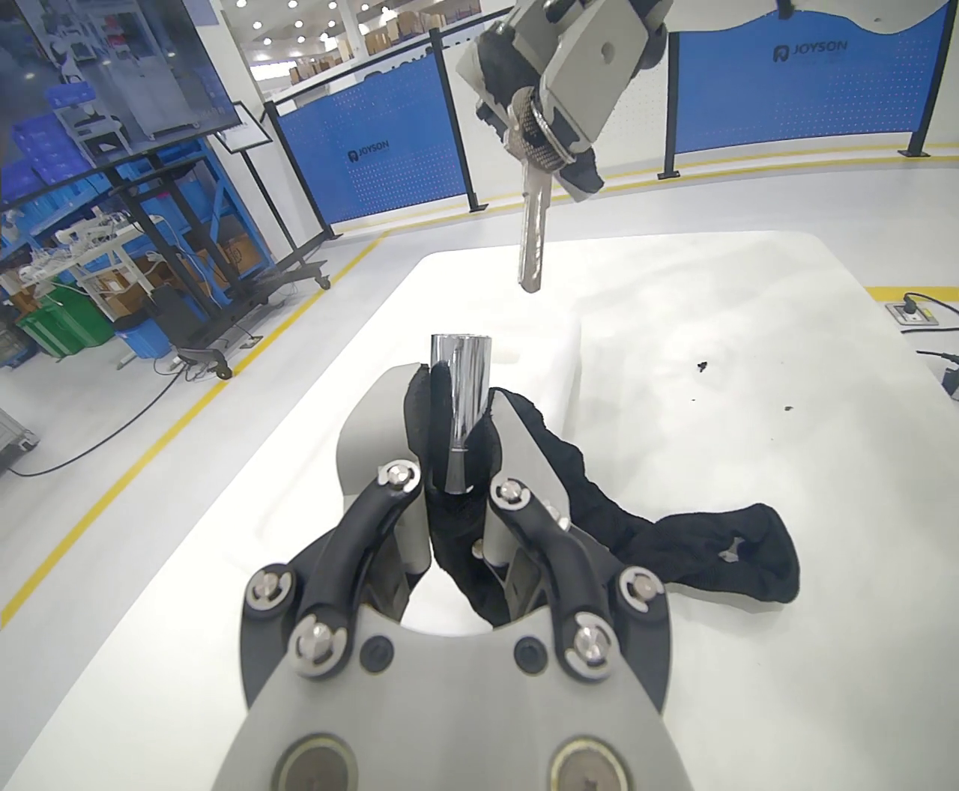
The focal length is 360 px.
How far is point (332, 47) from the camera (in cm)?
307.2
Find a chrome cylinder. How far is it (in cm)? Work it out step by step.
Pixel: (461, 361)
Endpoints: (454, 493), (462, 335)
Span in the image = √((462 − 454)² + (493 − 335)²) = 158 px
True span ≈ 4.7 cm
Depth = focal length × true span / span in the image = 360 × 4.7 / 158 = 10.7 cm
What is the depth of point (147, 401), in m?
1.968
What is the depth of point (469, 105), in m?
2.511
